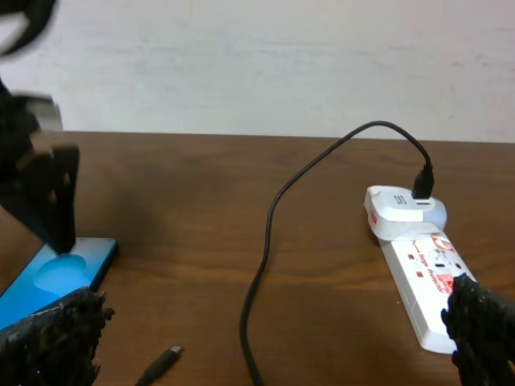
How far forward until the jaws are level with the white adapter at <408, 220>?
a: 6.0 centimeters
b: 21.5 centimeters
c: 11.3 centimeters
b
Is the white adapter at <408, 220> positioned to the left or right of the gripper in this frame?
a: left
b: right
b
